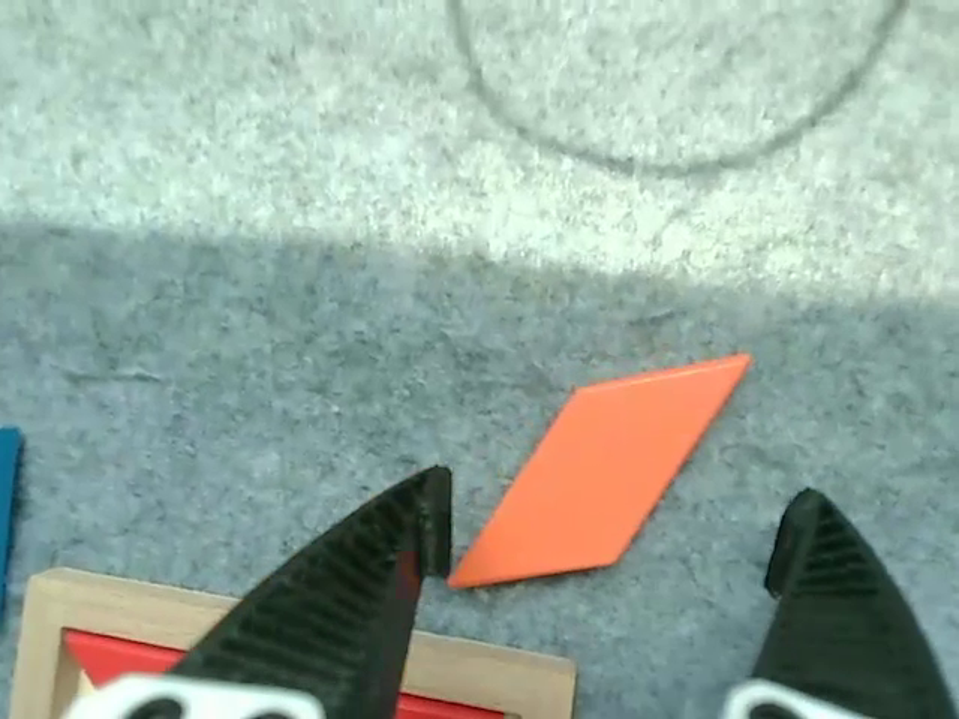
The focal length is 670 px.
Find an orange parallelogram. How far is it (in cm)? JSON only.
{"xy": [607, 466], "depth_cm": 13.3}
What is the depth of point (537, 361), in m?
0.14
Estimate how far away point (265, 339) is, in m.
0.15
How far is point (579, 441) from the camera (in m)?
0.13
